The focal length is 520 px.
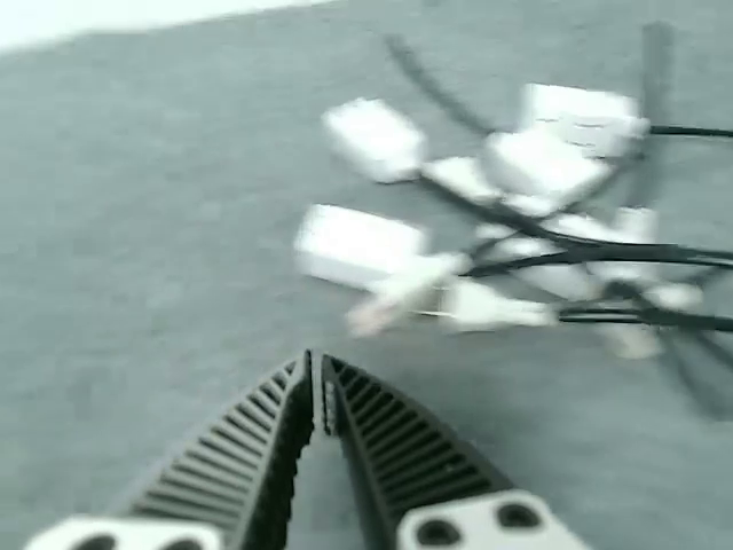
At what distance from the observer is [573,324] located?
0.631 feet

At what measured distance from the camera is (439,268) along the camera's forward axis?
0.636 ft

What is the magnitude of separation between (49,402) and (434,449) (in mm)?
151

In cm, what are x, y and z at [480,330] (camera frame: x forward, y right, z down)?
(18.9, 4.6, 2.1)

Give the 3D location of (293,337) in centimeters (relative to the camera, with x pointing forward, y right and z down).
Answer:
(19.4, -2.3, 2.4)

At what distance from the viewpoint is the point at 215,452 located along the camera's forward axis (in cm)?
9.2

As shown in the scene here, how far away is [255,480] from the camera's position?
0.086 metres

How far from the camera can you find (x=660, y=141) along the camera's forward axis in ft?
0.750

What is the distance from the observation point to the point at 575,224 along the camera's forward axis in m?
0.204

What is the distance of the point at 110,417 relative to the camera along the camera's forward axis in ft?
0.590

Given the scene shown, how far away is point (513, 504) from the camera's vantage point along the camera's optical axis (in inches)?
3.03

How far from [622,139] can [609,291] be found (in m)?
0.074

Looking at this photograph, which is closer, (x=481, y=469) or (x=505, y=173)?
(x=481, y=469)

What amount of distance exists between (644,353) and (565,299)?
0.106 feet

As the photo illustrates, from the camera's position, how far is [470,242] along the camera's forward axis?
0.213 metres

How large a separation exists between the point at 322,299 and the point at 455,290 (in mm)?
51

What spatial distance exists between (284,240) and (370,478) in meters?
0.139

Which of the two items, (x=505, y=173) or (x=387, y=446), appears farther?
(x=505, y=173)

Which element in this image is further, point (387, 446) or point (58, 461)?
point (58, 461)

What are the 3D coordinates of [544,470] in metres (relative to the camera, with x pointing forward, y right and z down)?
(0.170, 0.062, 0.064)

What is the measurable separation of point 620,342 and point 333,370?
12.3 centimetres
